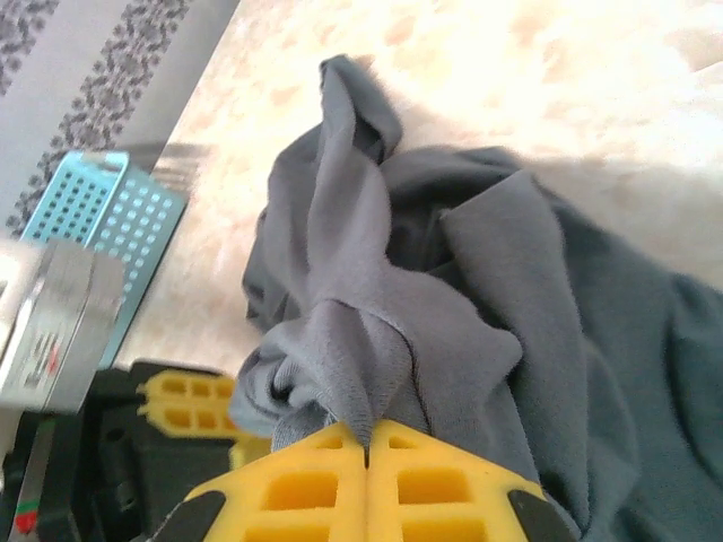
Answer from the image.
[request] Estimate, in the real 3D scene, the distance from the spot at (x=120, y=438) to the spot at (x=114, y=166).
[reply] ~464mm
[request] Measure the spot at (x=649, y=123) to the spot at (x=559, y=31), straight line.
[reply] ~110mm
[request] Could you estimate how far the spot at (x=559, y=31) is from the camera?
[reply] ~325mm
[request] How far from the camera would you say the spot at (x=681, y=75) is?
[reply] ~265mm
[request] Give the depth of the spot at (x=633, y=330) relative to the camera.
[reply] ~207mm
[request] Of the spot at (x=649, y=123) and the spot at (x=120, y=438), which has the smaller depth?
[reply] the spot at (x=120, y=438)
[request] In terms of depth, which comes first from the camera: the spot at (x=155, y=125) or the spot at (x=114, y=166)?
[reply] the spot at (x=114, y=166)
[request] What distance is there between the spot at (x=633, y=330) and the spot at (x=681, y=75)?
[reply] ~171mm
